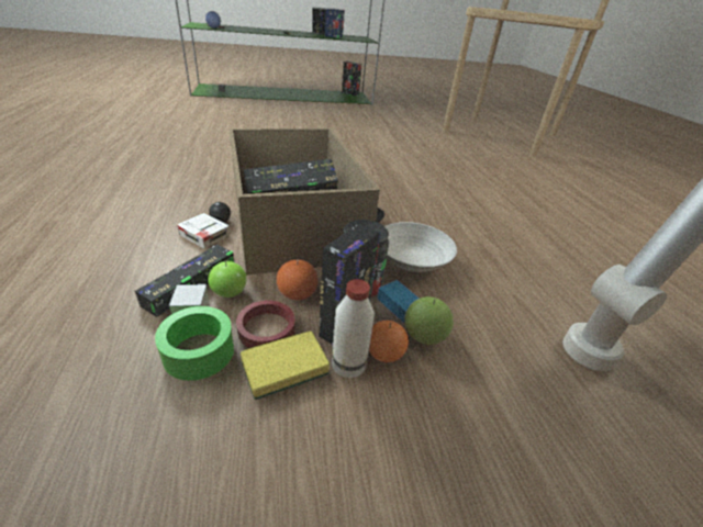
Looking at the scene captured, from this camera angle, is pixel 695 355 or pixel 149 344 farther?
pixel 695 355

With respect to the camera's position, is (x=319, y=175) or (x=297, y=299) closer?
(x=297, y=299)

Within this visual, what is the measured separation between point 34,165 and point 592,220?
158.6 centimetres

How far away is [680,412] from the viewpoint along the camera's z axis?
56.7 centimetres

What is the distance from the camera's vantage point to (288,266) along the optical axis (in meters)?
0.667

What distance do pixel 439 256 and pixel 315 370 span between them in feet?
1.357

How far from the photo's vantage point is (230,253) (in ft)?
2.408

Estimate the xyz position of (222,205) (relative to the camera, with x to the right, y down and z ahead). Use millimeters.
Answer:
(-296, -132, 864)

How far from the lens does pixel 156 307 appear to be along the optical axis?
2.044 ft

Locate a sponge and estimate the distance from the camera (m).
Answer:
(283, 365), 0.546 m

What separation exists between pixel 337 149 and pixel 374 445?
0.689 metres

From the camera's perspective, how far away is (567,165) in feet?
4.744

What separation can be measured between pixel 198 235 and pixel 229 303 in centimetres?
20.6

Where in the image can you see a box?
[182,276]

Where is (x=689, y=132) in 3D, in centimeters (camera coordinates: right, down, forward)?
(185.6, -72.1, 206.9)

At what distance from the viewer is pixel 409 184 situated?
3.827 ft

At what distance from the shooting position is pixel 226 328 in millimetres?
561

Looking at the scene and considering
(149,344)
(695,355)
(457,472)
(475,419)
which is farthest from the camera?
(695,355)

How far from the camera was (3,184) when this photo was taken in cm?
95.2

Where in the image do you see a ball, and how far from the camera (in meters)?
(220, 211), 0.858 meters
